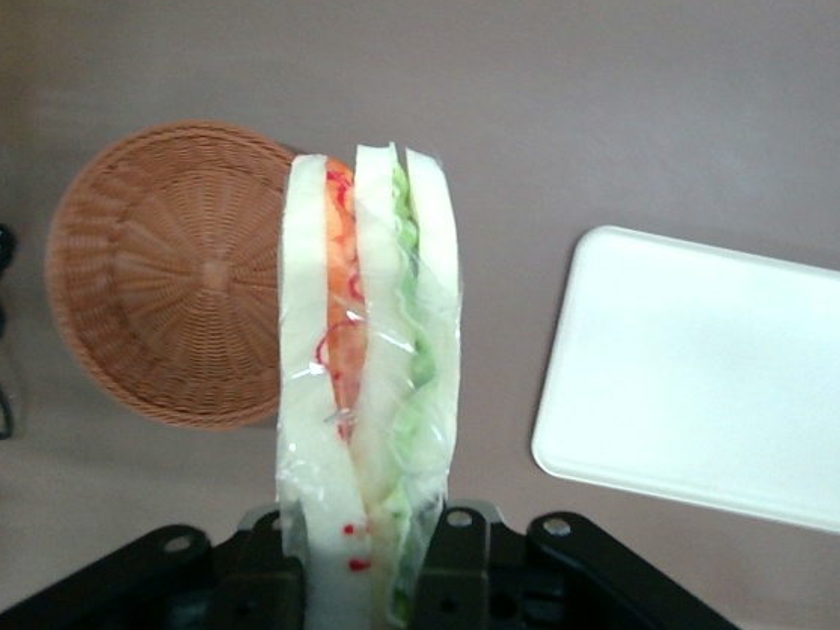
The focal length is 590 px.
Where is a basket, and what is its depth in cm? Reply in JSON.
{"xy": [160, 267], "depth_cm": 59.0}
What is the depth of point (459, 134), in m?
0.58
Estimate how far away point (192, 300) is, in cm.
59.3
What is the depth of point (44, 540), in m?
0.64
